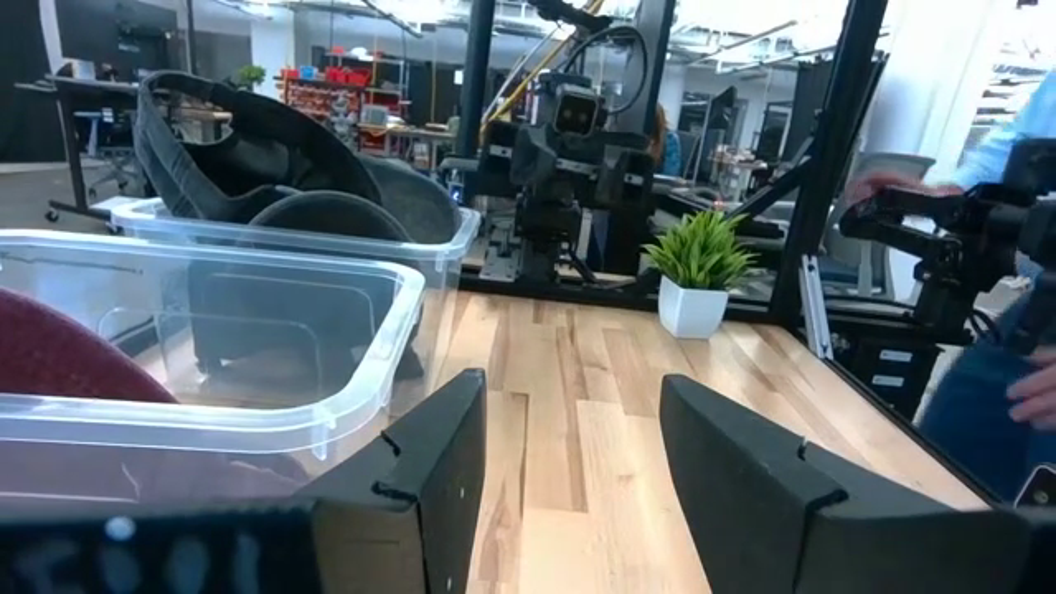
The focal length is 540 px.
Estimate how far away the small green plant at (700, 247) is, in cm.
67.5
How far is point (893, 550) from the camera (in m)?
0.05
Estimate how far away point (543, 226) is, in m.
0.75
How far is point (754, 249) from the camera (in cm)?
77.5
